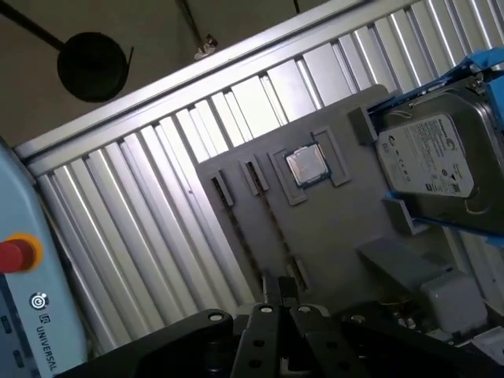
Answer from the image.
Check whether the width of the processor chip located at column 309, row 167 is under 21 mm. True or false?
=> false
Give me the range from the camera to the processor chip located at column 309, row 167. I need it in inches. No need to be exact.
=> 12 in
